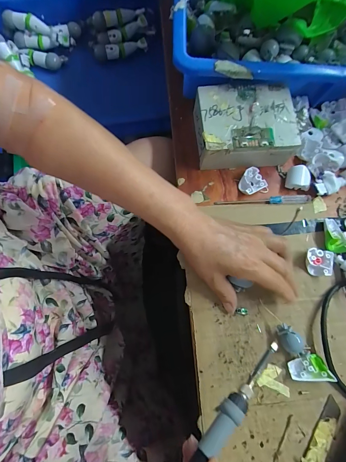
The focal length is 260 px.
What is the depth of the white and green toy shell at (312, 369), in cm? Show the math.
Edges: (290, 376), (335, 377)
Physical size ~ 5.0 cm
Size in pixels = sqrt((335 - 290)**2 + (377 - 376)**2) = 45 px
Distance from the camera = focal length * physical size / size in pixels = 260 * 5.0 / 45 = 28.9 cm
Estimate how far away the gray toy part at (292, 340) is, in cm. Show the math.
Edges: (276, 328), (304, 353)
Physical size ~ 4.3 cm
Size in pixels = sqrt((304 - 276)**2 + (353 - 328)**2) = 38 px
Distance from the camera = focal length * physical size / size in pixels = 260 * 4.3 / 38 = 29.4 cm
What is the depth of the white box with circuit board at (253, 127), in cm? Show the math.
Edges: (194, 127), (298, 127)
Physical size ~ 13.9 cm
Size in pixels = 298 - 194 = 104 px
Distance from the camera = focal length * physical size / size in pixels = 260 * 13.9 / 104 = 34.8 cm
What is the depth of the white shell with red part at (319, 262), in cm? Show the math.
Edges: (316, 247), (316, 276)
Physical size ~ 3.5 cm
Size in pixels = 276 - 247 = 29 px
Distance from the camera = focal length * physical size / size in pixels = 260 * 3.5 / 29 = 31.4 cm
